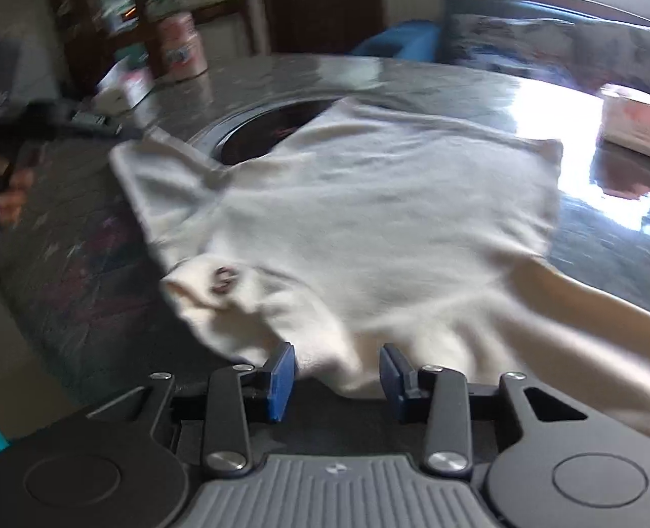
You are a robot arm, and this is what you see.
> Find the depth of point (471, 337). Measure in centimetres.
Around 19.3 centimetres
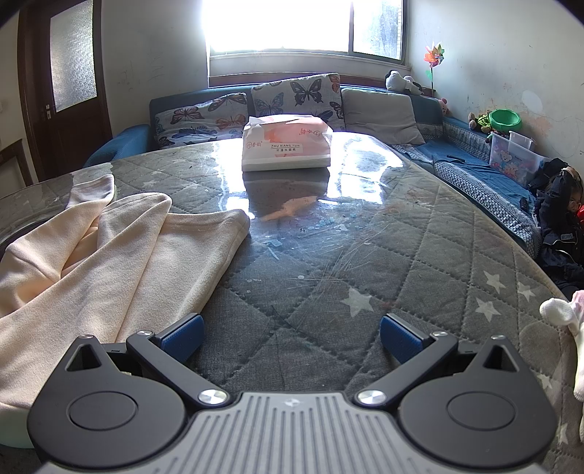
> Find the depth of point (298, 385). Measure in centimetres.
Around 12.8 centimetres
